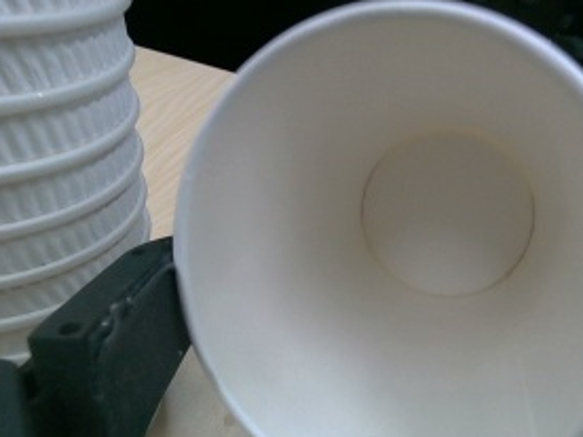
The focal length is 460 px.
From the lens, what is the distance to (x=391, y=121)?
0.372 ft

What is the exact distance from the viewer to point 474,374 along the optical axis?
100 mm

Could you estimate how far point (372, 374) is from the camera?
0.349 ft

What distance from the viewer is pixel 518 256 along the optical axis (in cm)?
12.4

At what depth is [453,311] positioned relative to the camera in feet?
0.406

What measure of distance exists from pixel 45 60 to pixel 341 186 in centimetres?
7.3

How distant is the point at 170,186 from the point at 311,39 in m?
0.286

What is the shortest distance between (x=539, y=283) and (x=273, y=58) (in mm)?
80

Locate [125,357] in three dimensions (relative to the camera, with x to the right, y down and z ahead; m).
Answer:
(-0.025, 0.021, 0.072)

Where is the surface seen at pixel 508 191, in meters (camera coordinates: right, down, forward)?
(0.060, -0.008, 0.121)

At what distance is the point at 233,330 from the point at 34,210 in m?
0.059

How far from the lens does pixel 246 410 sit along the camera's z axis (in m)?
0.089

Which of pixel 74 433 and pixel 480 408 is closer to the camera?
pixel 74 433

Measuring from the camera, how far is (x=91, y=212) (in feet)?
0.416

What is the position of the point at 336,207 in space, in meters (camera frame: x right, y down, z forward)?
(0.013, -0.003, 0.126)

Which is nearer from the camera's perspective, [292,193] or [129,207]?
[292,193]

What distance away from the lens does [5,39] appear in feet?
0.309

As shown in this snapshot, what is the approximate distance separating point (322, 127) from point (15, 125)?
65 mm

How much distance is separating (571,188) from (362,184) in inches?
2.34

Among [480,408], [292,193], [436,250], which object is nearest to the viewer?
[480,408]

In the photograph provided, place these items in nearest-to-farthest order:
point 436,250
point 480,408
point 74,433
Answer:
point 74,433
point 480,408
point 436,250

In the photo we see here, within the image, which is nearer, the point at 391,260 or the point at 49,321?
the point at 49,321

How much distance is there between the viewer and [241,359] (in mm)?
97
